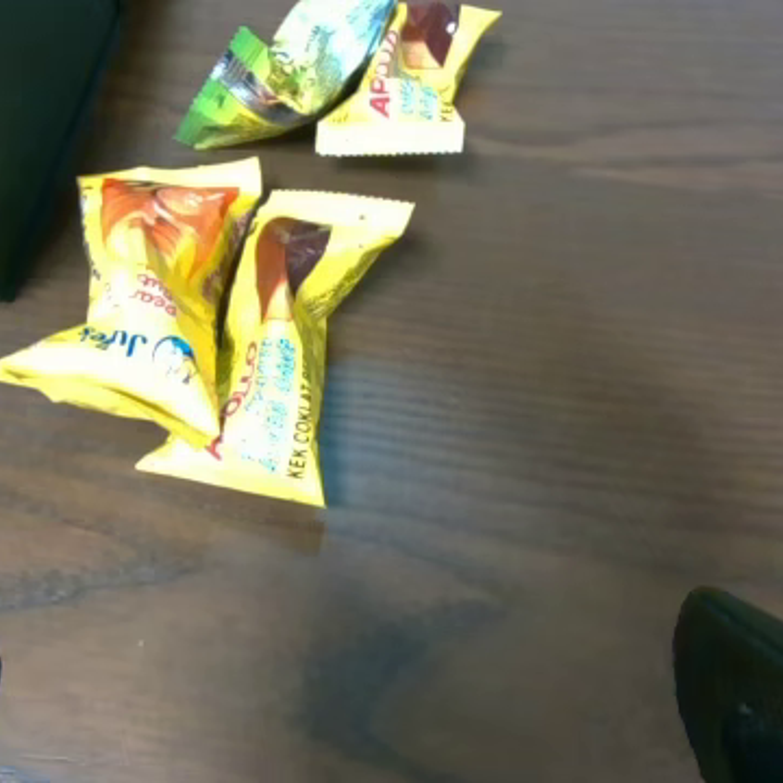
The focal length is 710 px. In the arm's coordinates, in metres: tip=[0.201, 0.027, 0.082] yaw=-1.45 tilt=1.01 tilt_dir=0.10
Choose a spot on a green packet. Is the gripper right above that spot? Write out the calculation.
Green packet: at (272, 85)
Where the gripper would land: (312, 740)
Error right in the picture ≈ -0.017 m
Error up in the picture ≈ 0.211 m
Picture right, in the arm's axes = (cos(yaw), sin(yaw)) = (cos(-1.45), sin(-1.45)) = (0.121, -0.993)
Picture up, in the arm's axes = (-sin(yaw), cos(yaw)) = (0.993, 0.121)
Move = error right × picture right + error up × picture up = -0.017 × (0.121, -0.993) + 0.211 × (0.993, 0.121) = (0.207, 0.042) m
Target = tip + move = (0.201, 0.027) + (0.207, 0.042) = (0.408, 0.069) m
Length of the move = √(0.207² + 0.042²) = 0.211 m
Lined up (within 0.02 m)? 0.211 ≥ 0.02, so no
